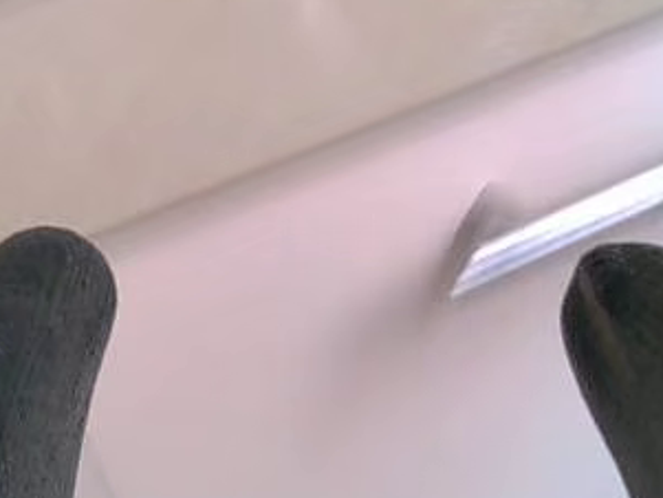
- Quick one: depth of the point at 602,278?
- 97 mm
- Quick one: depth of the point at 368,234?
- 274 mm
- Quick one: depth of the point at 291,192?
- 253 mm
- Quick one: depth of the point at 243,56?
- 229 mm
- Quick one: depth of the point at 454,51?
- 255 mm
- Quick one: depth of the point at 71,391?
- 86 mm
